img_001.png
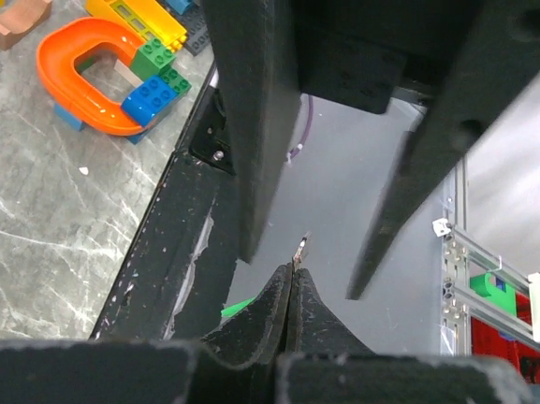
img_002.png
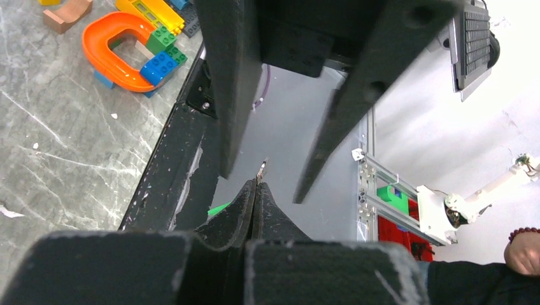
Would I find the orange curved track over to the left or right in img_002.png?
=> Left.
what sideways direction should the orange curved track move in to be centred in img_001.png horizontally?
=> Right.
